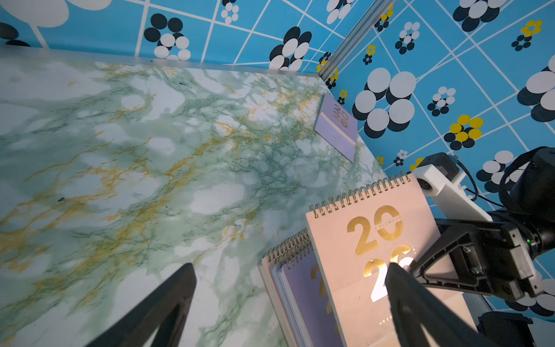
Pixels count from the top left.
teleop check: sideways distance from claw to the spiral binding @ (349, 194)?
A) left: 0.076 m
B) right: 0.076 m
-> B
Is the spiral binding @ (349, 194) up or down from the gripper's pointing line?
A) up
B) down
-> B
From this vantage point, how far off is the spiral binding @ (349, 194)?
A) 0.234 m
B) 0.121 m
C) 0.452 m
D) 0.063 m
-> A
